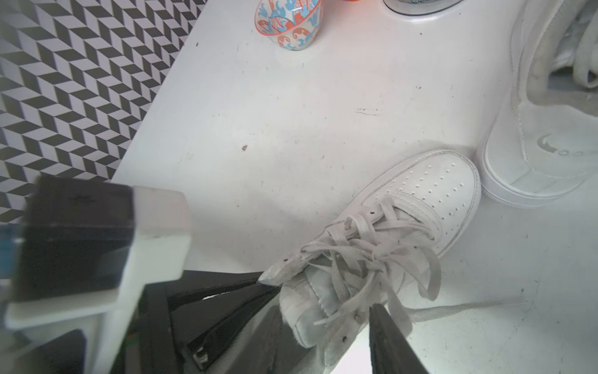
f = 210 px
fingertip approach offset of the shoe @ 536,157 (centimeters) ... 7.0
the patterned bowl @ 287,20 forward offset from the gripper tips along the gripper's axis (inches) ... 15.0
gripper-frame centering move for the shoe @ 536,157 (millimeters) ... 147 to the right / 47 up
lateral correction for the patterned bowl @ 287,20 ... left
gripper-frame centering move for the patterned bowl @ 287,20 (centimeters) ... 4.2 to the left / 17.6 up
